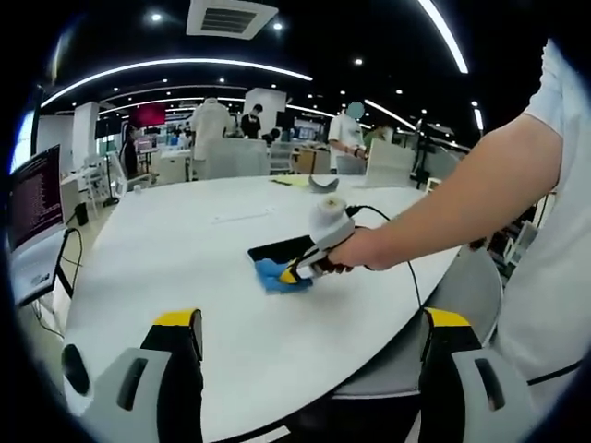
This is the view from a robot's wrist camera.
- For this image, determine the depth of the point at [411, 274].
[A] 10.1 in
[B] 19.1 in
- [B]
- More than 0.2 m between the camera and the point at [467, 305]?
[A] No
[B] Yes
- [B]
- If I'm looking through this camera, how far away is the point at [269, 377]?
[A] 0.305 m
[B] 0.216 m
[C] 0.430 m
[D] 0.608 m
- [B]
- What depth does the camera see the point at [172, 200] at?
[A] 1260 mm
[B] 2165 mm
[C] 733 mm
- [C]
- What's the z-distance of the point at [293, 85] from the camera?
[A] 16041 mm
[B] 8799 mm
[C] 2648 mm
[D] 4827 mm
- [D]
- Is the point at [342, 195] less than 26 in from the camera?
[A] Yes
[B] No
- [B]
